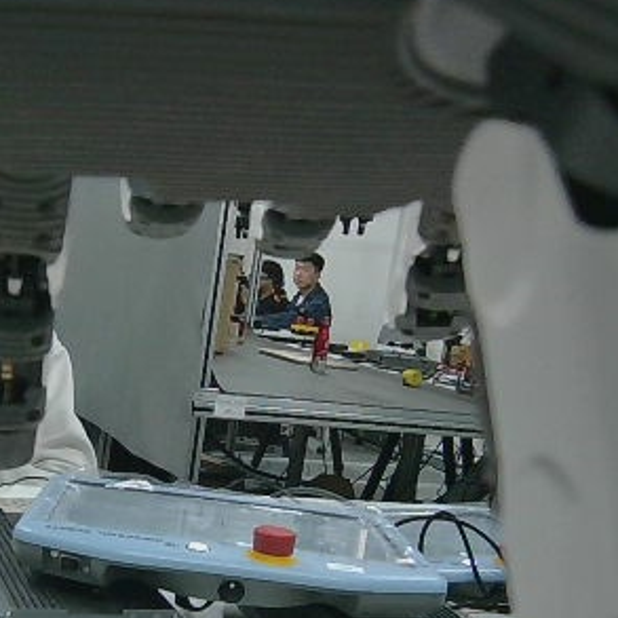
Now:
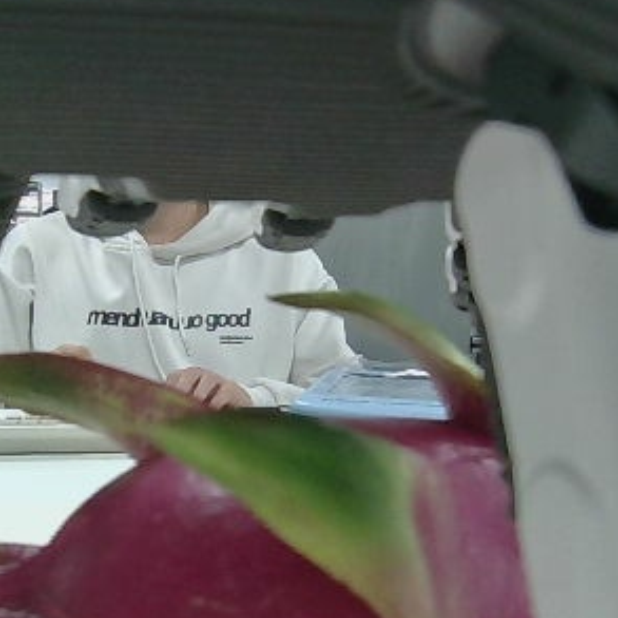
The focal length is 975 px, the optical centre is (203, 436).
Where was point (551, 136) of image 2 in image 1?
on the gripper
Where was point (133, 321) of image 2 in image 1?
out of view
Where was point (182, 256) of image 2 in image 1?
out of view
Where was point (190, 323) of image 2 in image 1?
out of view
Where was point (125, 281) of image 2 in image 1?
out of view
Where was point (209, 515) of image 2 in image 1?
out of view
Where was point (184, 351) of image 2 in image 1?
out of view
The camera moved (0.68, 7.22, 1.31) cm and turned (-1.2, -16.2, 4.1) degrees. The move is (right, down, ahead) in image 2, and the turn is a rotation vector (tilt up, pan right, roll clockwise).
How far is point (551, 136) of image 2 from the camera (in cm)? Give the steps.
Match in image 1: it moves with the camera, so can't triangulate
Depth ~ 7.4 cm
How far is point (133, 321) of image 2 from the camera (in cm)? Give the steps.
Match in image 1: out of view, so can't triangulate
Depth ~ 137.0 cm
